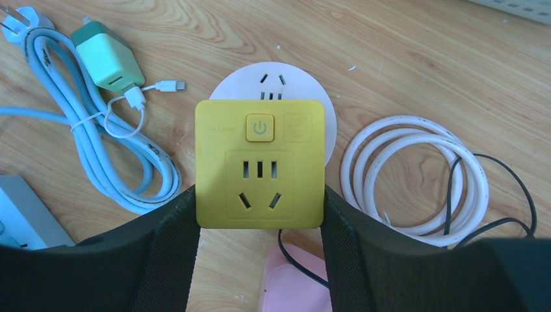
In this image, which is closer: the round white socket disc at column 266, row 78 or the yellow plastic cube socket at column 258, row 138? the yellow plastic cube socket
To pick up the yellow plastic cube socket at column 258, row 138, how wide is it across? 5.7 centimetres
